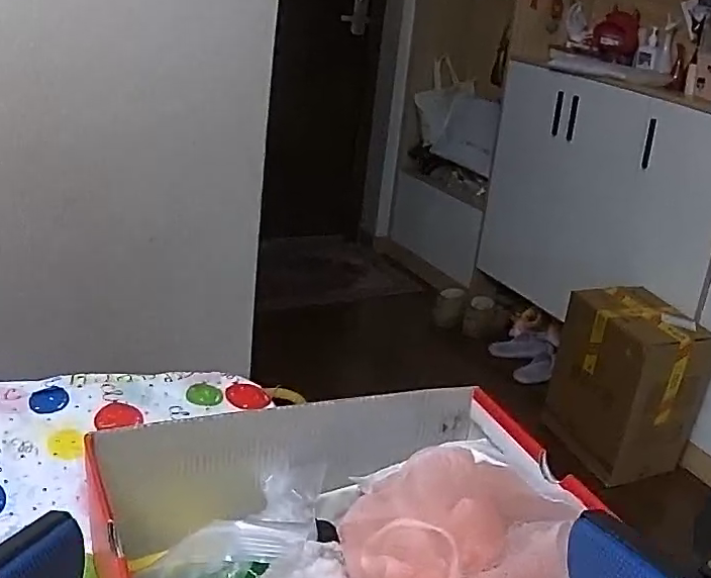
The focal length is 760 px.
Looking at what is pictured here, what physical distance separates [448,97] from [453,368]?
1.170 meters

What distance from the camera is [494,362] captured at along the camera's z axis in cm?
240.9

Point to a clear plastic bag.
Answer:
(221, 554)

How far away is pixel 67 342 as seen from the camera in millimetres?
1325

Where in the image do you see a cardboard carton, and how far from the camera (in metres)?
(633, 375), 1.696 metres

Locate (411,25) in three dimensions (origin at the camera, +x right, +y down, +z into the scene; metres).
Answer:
(0.228, -1.051, 2.891)

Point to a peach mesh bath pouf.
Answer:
[442,558]

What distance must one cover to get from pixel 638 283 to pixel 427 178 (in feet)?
3.747

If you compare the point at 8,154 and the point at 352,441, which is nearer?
the point at 352,441

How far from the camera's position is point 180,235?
4.454ft

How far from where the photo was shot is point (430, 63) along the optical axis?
9.742ft

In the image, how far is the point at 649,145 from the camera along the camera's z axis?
194.6cm

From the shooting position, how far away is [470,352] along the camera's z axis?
2457mm

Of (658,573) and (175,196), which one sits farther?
(175,196)

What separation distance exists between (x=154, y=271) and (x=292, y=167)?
1772 millimetres

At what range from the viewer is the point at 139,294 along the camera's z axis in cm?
136.0

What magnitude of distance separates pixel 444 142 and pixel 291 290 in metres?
0.858

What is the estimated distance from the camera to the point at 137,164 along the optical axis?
1268mm

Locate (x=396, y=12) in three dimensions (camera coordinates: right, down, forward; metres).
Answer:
(0.169, -1.112, 2.904)

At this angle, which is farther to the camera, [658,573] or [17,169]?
[17,169]
